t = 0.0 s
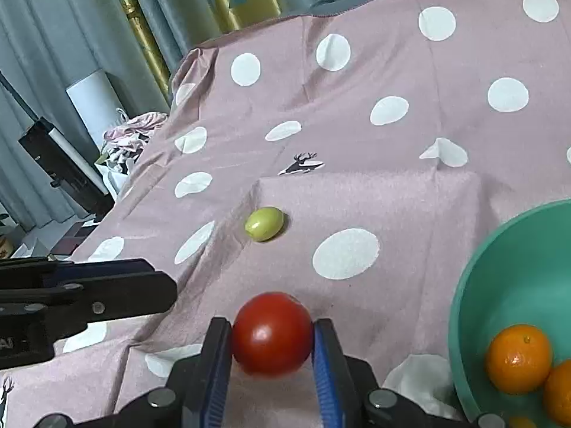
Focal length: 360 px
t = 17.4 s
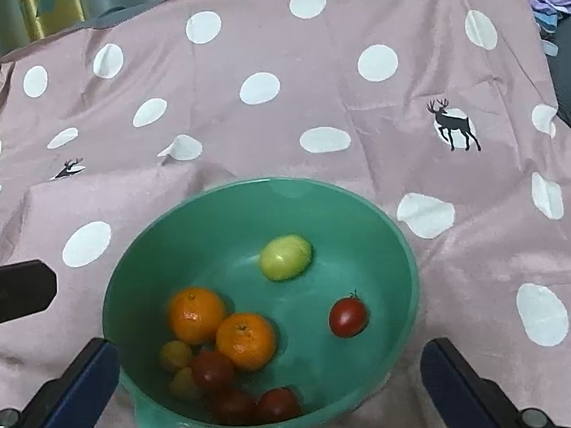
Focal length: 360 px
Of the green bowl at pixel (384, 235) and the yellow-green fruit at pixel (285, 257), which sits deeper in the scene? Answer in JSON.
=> {"estimate": "yellow-green fruit"}
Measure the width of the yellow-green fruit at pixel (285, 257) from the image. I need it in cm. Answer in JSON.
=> {"estimate_cm": 4.6}
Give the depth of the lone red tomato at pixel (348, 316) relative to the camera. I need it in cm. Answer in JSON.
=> {"estimate_cm": 25.8}
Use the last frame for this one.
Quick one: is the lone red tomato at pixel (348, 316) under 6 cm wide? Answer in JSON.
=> {"estimate": true}
